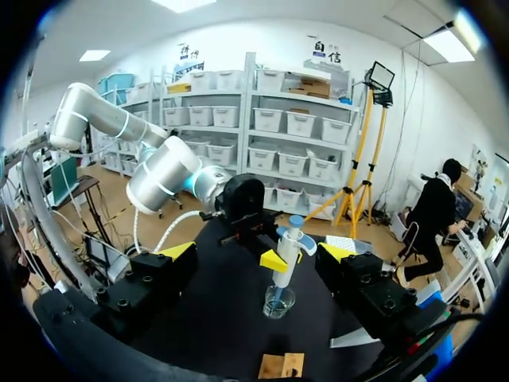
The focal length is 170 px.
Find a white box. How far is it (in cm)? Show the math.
Position in the image: (267, 118)
Edge pixels: (254, 119), (280, 121)
Span in the image = √((280 − 254)² + (121 − 119)²) = 26 px
Actual span ≈ 25.2 cm
Distance = focal length × actual span ÷ span in the image = 170 × 25.2 ÷ 26 = 164.8 cm
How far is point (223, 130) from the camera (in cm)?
170.5
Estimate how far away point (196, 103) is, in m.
2.08
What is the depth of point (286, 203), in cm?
192.5
